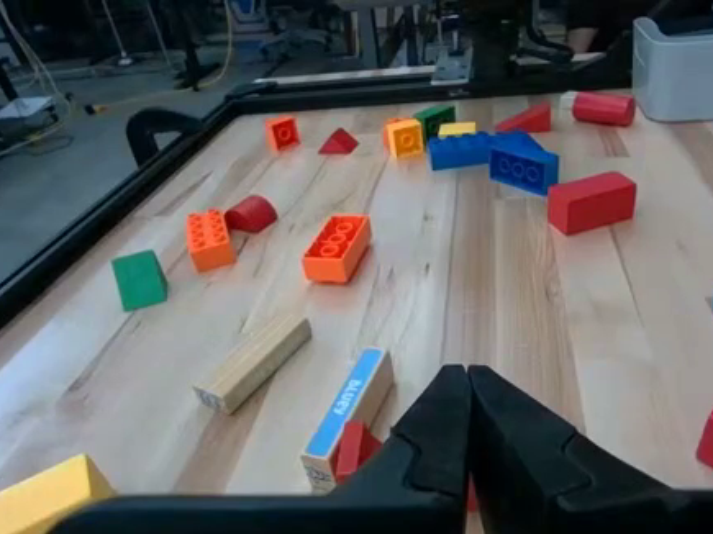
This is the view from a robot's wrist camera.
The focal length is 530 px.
Input: Do I correct left or right to get aligned with the red curved block seen at x=251, y=215?
[a] left
[b] right
Output: a
Input: What's the approach-axis offset to the red curved block seen at x=251, y=215 from the fingertips?
[a] 597 mm
[b] 362 mm
Output: b
